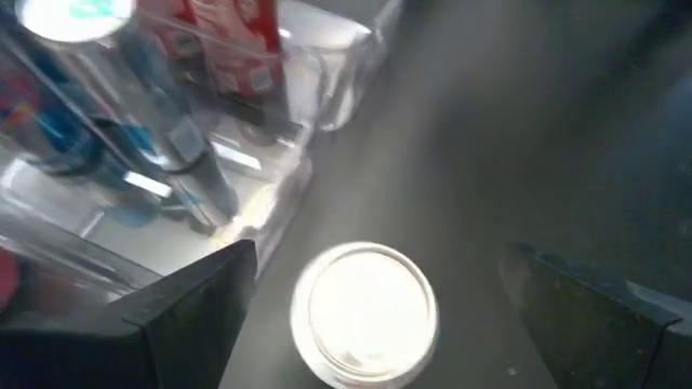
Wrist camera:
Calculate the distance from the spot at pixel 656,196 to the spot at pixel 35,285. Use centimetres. Roughly 51 centimetres.
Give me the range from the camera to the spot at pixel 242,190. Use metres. Roughly 0.29 metres.
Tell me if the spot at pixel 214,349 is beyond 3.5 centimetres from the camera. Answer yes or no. Yes.
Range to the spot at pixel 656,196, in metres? Roughly 0.31 metres.
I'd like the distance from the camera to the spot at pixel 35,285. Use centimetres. Roughly 25 centimetres.
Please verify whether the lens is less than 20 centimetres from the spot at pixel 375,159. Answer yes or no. No.
